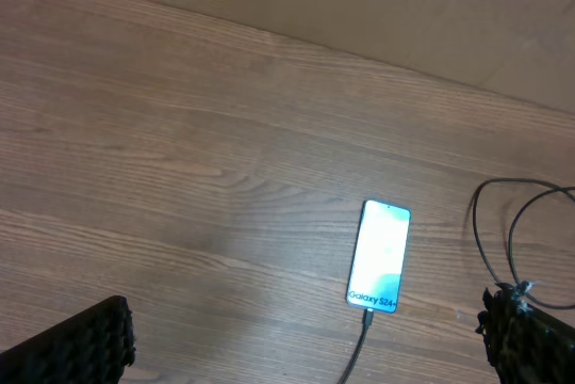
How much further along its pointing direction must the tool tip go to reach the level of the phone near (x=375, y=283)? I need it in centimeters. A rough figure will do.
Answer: approximately 32 centimeters
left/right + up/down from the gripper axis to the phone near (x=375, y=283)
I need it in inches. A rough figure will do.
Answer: 4 inches to the right, then 11 inches down
